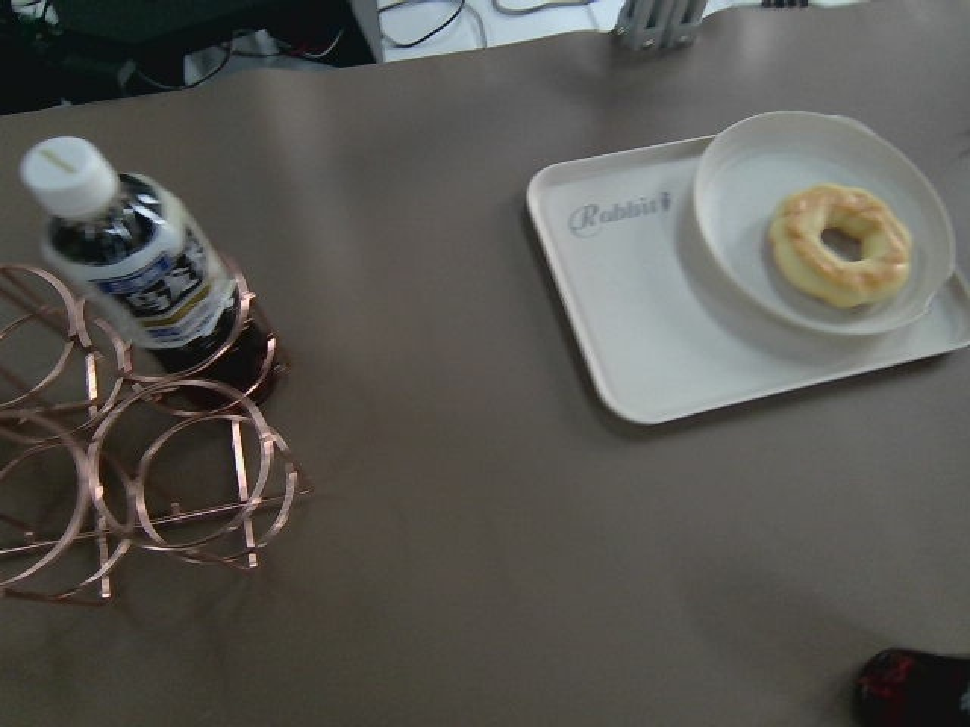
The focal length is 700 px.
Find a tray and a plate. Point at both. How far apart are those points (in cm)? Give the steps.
Tray: at (675, 347), depth ≈ 52.1 cm
Plate: at (773, 155), depth ≈ 60.8 cm
Gap across the image ≈ 20.1 cm
Depth gap = 60.8 − 52.1 = 8.7 cm
Total distance = √(gap across the image² + depth gap²) = √(20.1² + 8.7²) = 21.9 cm
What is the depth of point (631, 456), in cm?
48.7
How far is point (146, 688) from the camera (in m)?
0.404
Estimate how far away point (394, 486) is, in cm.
46.6
